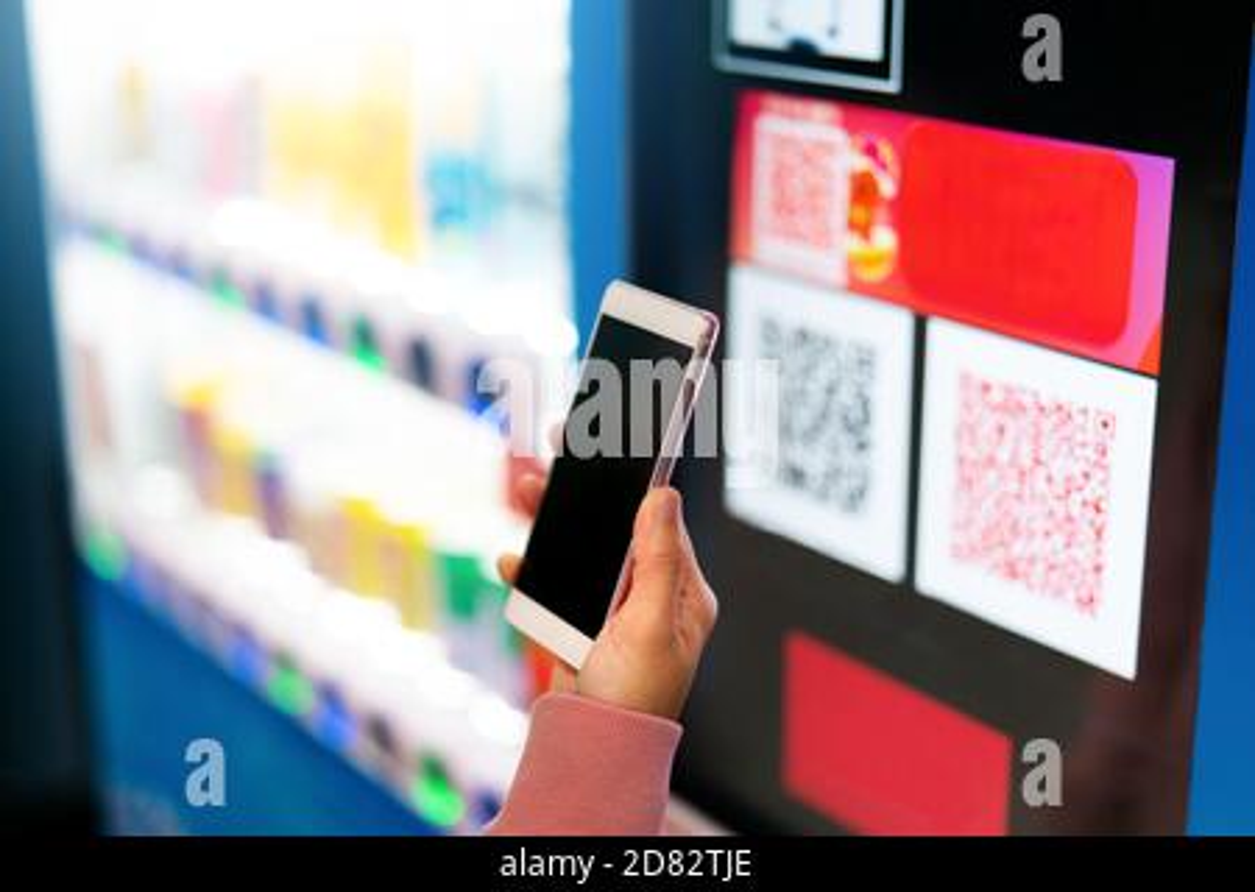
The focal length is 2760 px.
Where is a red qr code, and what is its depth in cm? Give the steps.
Position in the image: (1033, 489)
Opposite edges: (999, 383), (1080, 611)
Span in pixels = √((1080 - 999)² + (611 - 383)²) = 242 px
True span ≈ 10.4 cm
Distance = focal length × true span / span in pixels = 2760 × 10.4 / 242 = 118.6 cm
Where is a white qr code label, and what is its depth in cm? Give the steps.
Position in the image: (1036, 491)
Opposite edges: (985, 333), (1086, 662)
Span in pixels = √((1086 - 985)² + (662 - 333)²) = 344 px
True span ≈ 14.8 cm
Distance = focal length × true span / span in pixels = 2760 × 14.8 / 344 = 118.7 cm
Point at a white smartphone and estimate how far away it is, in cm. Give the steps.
Position in the image: (609, 464)
Opposite edges: (545, 645), (667, 299)
Span in pixels = √((667 - 545)² + (645 - 299)²) = 367 px
True span ≈ 15.5 cm
Distance = focal length × true span / span in pixels = 2760 × 15.5 / 367 = 116.6 cm
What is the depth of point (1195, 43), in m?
1.085
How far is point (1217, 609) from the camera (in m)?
1.095
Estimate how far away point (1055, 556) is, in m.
1.182
